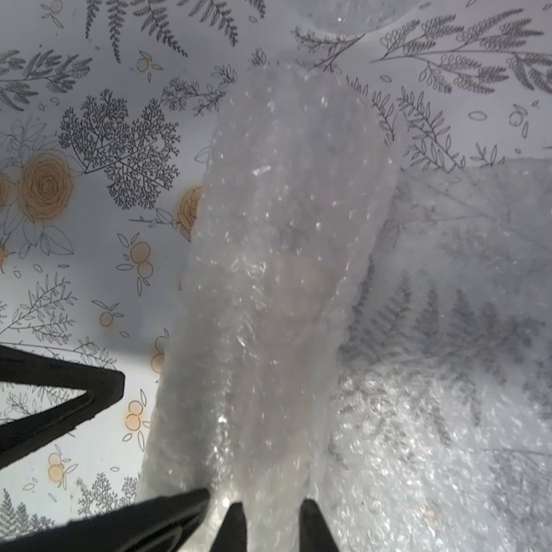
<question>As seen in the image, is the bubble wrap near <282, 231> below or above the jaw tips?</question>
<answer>above</answer>
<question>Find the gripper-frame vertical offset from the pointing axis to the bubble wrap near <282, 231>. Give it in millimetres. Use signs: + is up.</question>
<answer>57</answer>
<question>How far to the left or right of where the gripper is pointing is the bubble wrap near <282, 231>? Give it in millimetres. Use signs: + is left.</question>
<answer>-4</answer>
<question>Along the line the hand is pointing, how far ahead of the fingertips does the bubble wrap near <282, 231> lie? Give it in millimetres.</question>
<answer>67</answer>
